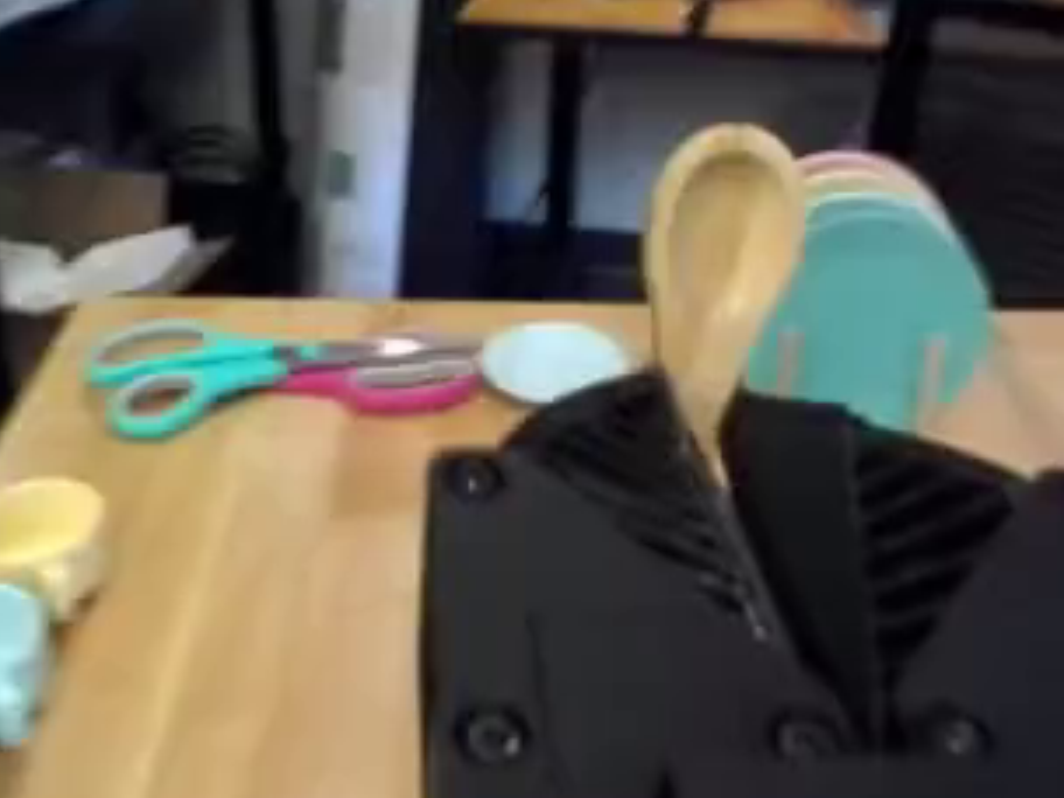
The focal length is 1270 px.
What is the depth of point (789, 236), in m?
0.193
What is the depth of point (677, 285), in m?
0.196
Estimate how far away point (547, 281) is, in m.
2.457
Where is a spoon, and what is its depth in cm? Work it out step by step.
Location: (726, 281)
Opposite edges: (640, 252), (772, 308)
Apparent size = √((772 - 640)² + (308 - 252)²) = 143 px
True size ≈ 2.2 cm
Distance = focal length × true size / apparent size = 1270 × 2.2 / 143 = 19.5 cm
